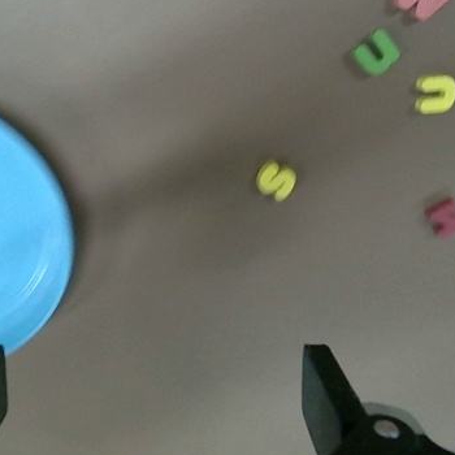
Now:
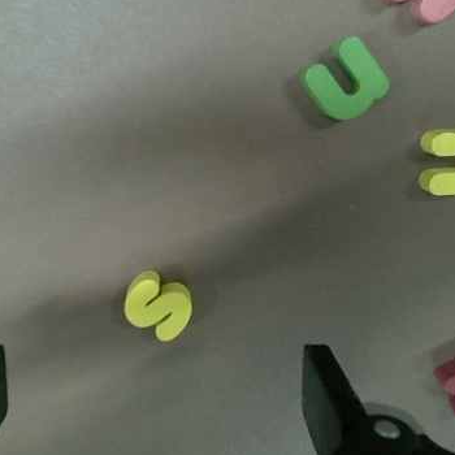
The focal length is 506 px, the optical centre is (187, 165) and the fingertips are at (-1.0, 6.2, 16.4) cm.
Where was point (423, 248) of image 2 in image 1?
[417, 143]
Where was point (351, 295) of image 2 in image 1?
[378, 170]
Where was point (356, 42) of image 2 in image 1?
[382, 31]
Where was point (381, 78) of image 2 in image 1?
[395, 50]
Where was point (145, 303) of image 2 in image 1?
[269, 180]
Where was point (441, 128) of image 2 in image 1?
[427, 75]
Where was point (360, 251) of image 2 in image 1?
[383, 146]
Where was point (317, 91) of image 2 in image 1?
[361, 60]
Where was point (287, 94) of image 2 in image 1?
[344, 62]
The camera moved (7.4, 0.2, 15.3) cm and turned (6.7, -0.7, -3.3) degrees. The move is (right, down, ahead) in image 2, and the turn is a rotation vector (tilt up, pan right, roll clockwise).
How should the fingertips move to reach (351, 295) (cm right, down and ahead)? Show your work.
In image 1: (378, 170)
Lens distortion: small
Corrected for the turn = (378, 170) rotated by (-6.7, 0.7, 3.3) degrees = (385, 241)
Shift in y = 241 − 295 = -54 px
Pixels from centre = 241 − 165 = 76 px
Depth = (focal length × move down − pixels from centre × move ahead) / shift = (506 × 0.2 − 76 × 15.3) / (-54) = (101.2 − 1162.8) / (-54) = -1061.6 / (-54) = 19.7 cm
Right of the camera = (x − centre x) × depth / focal length = (351 − 187) × 19.7 / 506 = 6.4 cm
Down from the camera = (y − centre y) × depth / focal length = (295 − 165) × 19.7 / 506 = 5.1 cm
From the fingertips = (right, down, depth) − fingertips = (6.4, 5.1, 19.7) − (-1.0, 6.2, 16.4) = (7.4, -1.1, 3.3) cm
Between the fingers? no
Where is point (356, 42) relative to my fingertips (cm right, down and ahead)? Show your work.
In image 1: (382, 31)
Lens distortion: small
Corrected for the turn = (382, 31) rotated by (-6.7, 0.7, 3.3) degrees = (390, 103)
Shift in y = 103 − 42 = 61 px
Pixels from centre = 103 − 165 = -62 px
Depth = (focal length × move down − pixels from centre × move ahead) / shift = (506 × 0.2 − (-62) × 15.3) / 61 = (101.2 − (-948.6)) / 61 = 1049.8 / 61 = 17.2 cm
Right of the camera = (x − centre x) × depth / focal length = (356 − 187) × 17.2 / 506 = 5.7 cm
Down from the camera = (y − centre y) × depth / focal length = (42 − 165) × 17.2 / 506 = -4.2 cm
From the fingertips = (right, down, depth) − fingertips = (5.7, -4.2, 17.2) − (-1.0, 6.2, 16.4) = (6.7, -10.4, 0.8) cm
Between the fingers? no
